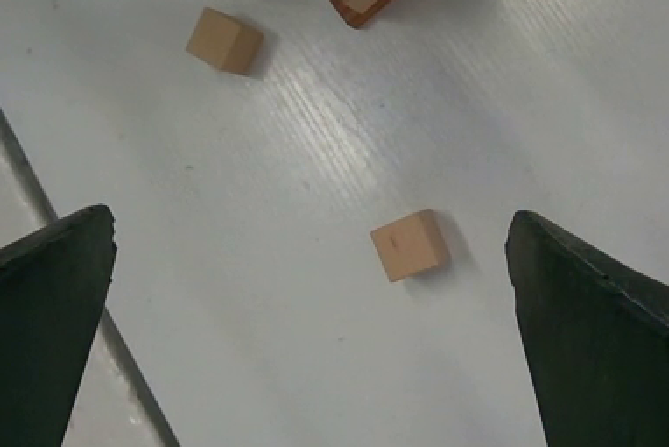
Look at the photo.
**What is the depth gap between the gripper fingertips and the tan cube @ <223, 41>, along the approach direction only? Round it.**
Roughly 23 cm.

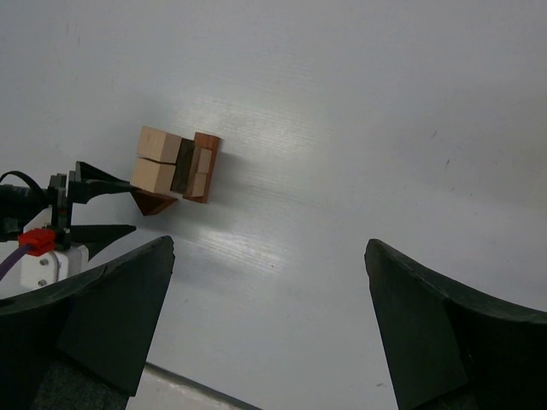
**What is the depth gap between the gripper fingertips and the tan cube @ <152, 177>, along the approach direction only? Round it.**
Roughly 15 cm.

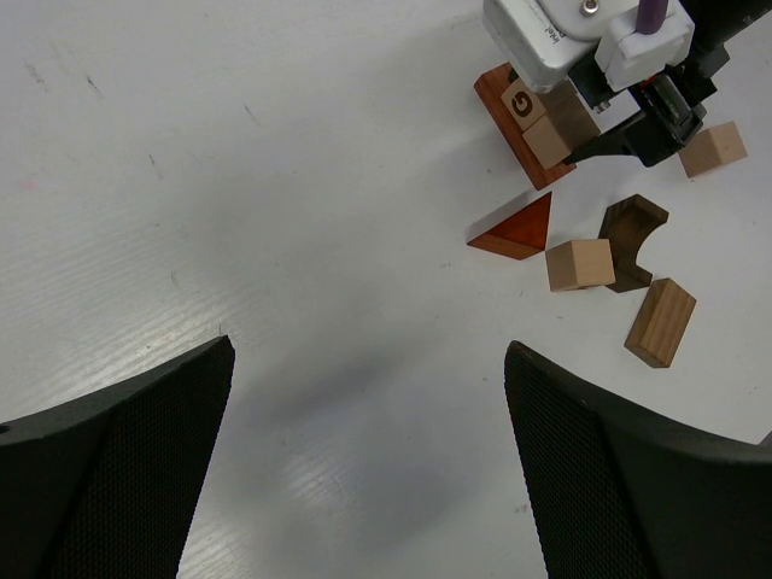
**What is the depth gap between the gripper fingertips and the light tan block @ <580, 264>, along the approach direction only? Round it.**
Roughly 13 cm.

